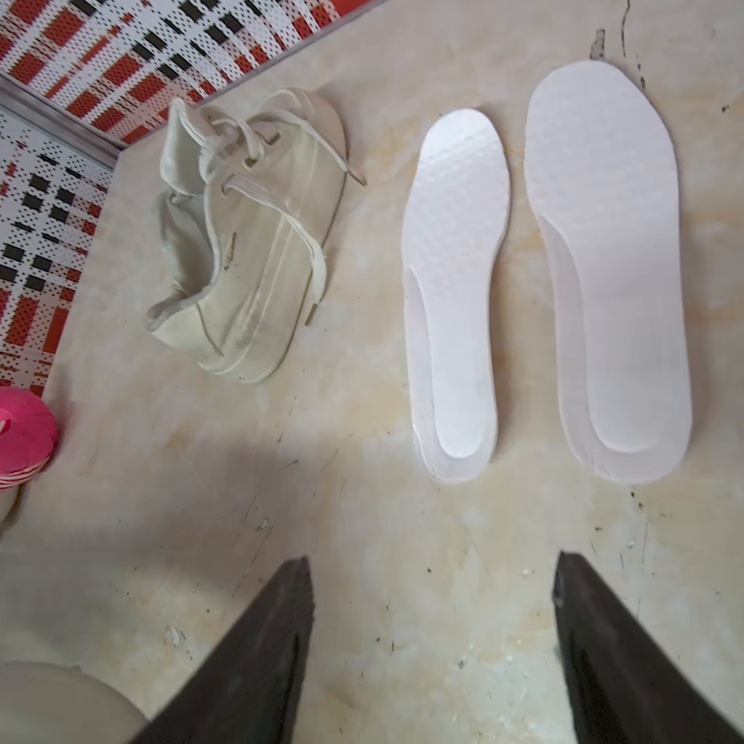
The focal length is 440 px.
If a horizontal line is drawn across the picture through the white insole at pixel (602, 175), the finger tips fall below it.
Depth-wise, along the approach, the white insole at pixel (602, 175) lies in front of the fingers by 211 mm.
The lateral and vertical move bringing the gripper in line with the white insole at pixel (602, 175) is 101 mm right and 57 mm up.
